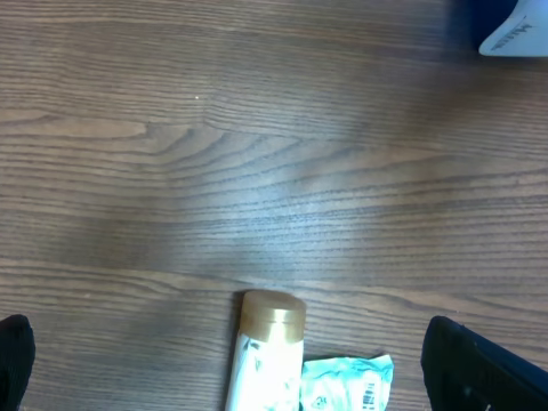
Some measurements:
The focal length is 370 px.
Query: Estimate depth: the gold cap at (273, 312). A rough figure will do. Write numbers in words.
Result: Ten inches.
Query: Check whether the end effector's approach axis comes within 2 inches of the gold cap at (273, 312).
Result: No.
